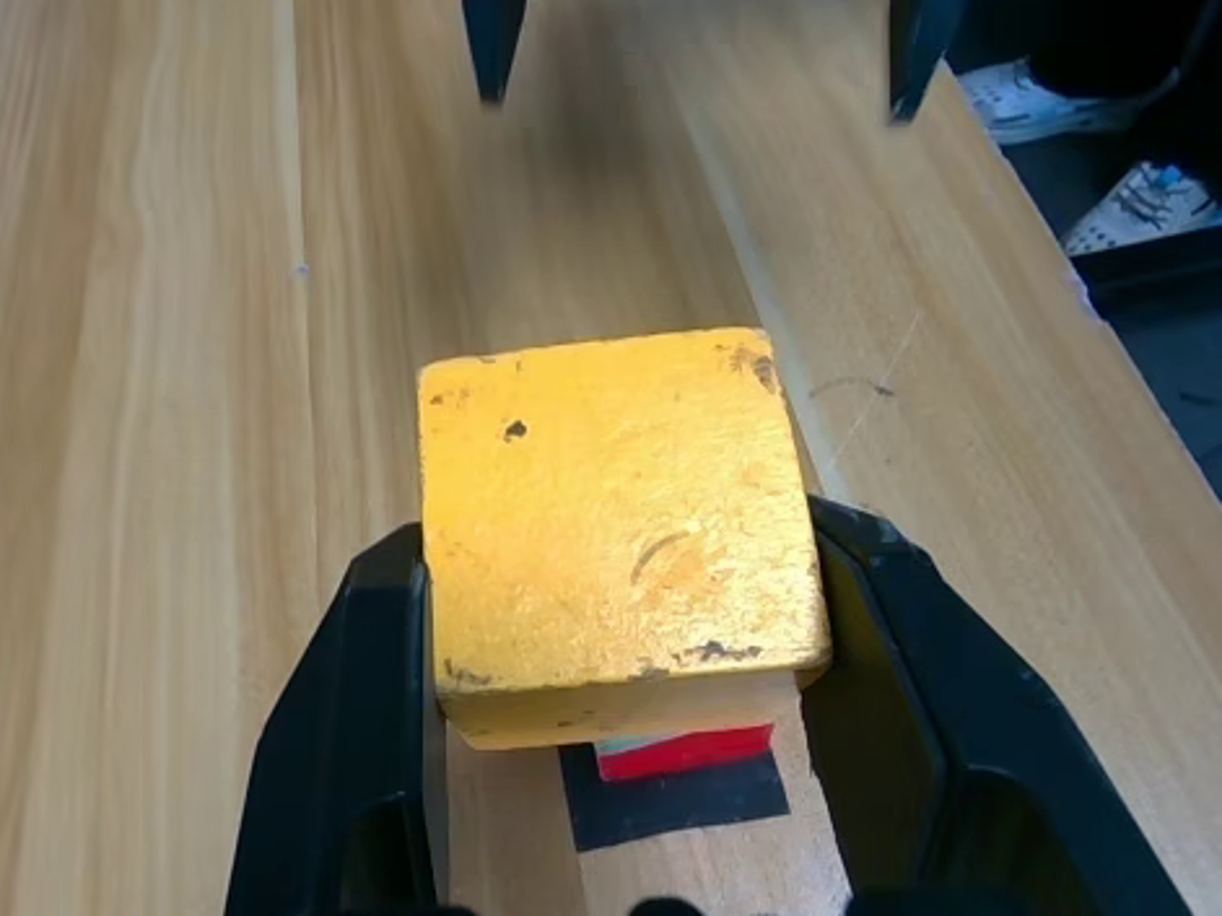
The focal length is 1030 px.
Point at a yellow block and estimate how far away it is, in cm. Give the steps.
Pixel: (616, 515)
Edge pixels: (600, 344), (640, 734)
Span in the image = sqrt((640 - 600)^2 + (734 - 344)^2) = 392 px
Actual span ≈ 4.5 cm
Depth = focal length * actual span / span in the image = 1030 * 4.5 / 392 = 11.8 cm
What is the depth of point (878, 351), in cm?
29.6
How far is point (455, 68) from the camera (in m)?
0.39
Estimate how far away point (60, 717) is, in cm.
27.5
